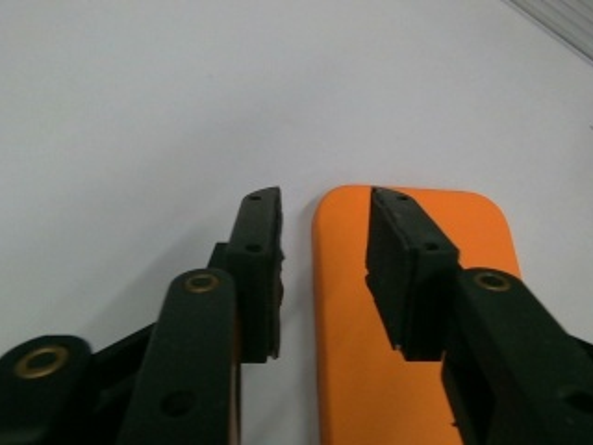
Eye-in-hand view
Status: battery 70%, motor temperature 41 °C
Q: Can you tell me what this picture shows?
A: A dark two-fingered gripper is held over a pale surface, with a flat orange object with rounded corners beneath one of its fingers.
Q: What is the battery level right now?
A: 70%
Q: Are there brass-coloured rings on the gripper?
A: Yes, brass-coloured rings are visible on its dark parts.
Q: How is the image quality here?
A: The picture is a little soft and grainy, with dim, even lighting.
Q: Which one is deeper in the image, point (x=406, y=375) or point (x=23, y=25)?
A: point (x=23, y=25)
